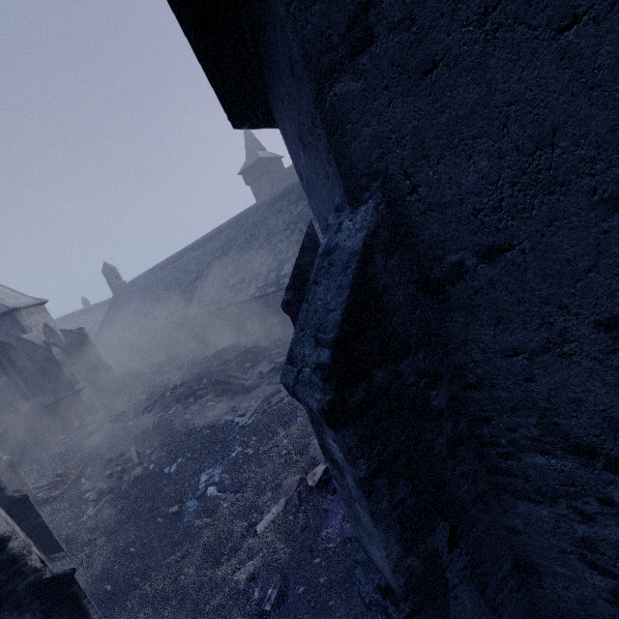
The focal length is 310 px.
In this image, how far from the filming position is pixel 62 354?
1709cm

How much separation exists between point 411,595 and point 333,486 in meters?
3.78

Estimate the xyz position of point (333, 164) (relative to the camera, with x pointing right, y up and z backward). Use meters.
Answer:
(0.18, 1.07, -2.29)

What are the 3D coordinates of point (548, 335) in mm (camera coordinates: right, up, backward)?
(1459, -156, -1887)

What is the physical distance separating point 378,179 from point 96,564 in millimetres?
10259

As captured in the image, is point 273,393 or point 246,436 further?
point 273,393

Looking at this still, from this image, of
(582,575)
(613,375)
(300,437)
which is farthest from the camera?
(300,437)

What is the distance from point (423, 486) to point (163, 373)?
22.0 metres

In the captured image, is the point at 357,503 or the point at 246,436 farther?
the point at 246,436

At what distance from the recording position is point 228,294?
73.3ft

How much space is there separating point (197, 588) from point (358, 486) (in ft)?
17.9

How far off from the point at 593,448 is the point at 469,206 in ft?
5.80

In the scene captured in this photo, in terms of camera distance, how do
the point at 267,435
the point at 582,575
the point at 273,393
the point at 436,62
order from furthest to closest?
the point at 273,393 → the point at 267,435 → the point at 582,575 → the point at 436,62

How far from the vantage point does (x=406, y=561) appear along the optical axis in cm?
220

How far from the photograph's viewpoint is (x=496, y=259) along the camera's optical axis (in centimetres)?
188

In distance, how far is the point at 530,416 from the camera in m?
2.15

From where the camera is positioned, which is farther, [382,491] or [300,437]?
[300,437]

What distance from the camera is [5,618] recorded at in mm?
3574

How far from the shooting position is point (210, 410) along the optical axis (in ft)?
42.3

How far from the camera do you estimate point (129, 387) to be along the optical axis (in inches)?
904

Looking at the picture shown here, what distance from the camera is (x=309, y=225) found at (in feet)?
16.6

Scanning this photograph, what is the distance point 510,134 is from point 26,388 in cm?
2284

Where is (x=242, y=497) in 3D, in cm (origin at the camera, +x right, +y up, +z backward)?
(-152, -425, -700)
